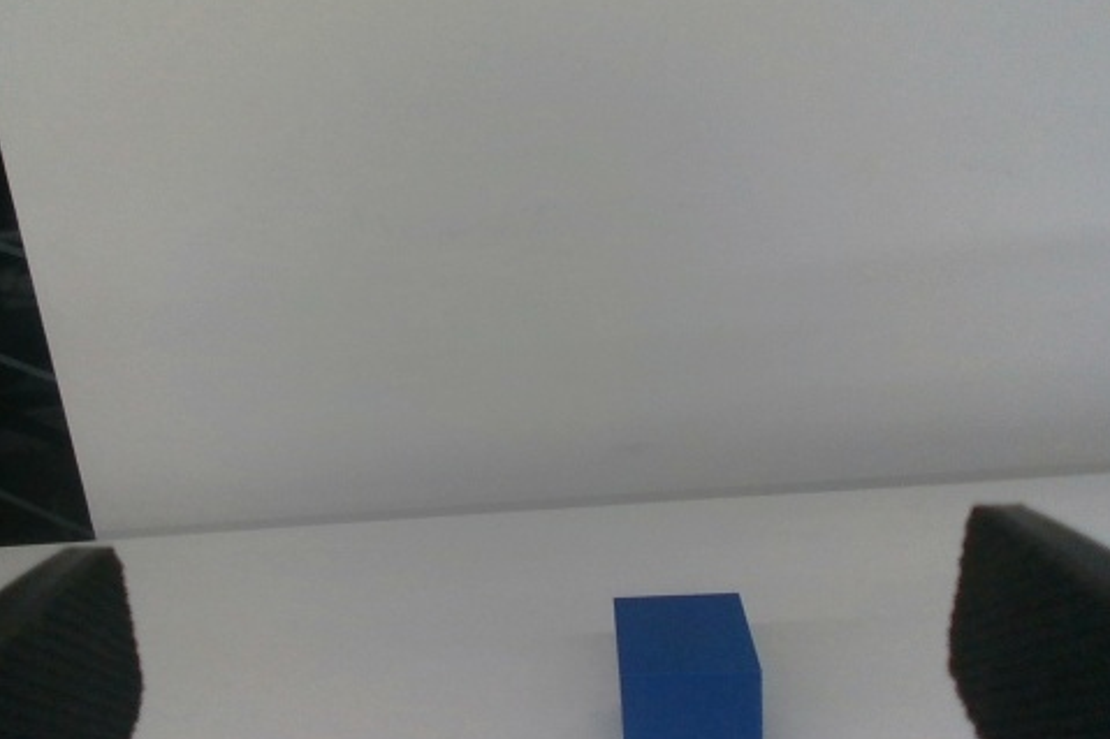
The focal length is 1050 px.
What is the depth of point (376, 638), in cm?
48.5
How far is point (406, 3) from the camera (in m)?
0.541
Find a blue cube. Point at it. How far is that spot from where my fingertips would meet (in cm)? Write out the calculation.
Where the fingertips would meet: at (534, 621), depth: about 11.9 cm
Blue cube: at (689, 656), depth: about 37.2 cm
Forward = object depth - fingertip depth = 37.2 - 11.9 = 25.3 cm
Right of the fingertips: about 6.3 cm
Down from the fingertips: about 7.8 cm
Total distance = sqrt(forward^2 + right^2 + down^2) = sqrt(25.3^2 + 6.3^2 + 7.8^2) = 27.2 cm
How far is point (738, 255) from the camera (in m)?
0.586
